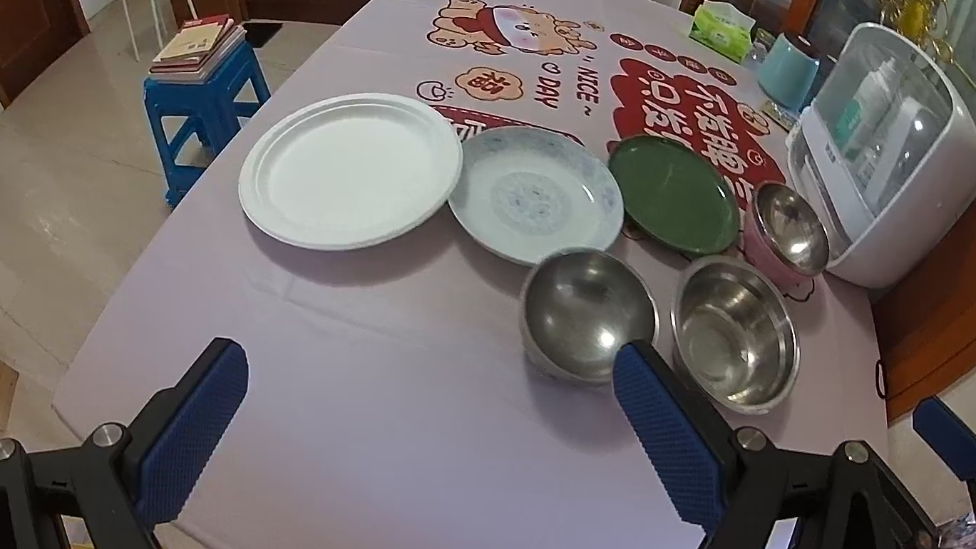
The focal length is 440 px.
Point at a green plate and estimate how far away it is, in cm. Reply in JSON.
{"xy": [675, 192], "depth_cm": 44.8}
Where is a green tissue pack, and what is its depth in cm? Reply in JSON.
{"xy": [723, 30], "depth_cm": 68.8}
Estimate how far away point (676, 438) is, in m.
0.073
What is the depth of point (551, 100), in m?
0.553
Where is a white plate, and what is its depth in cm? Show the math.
Position in the image: (351, 171)
Edges: (238, 196), (461, 148)
Apparent size = sqrt((461 - 238)^2 + (196 - 148)^2) = 228 px
True size ≈ 22.7 cm
Depth = focal length * true size / apparent size = 440 * 22.7 / 228 = 43.8 cm
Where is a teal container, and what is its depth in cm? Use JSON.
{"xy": [786, 71], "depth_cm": 58.2}
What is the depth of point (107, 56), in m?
2.084
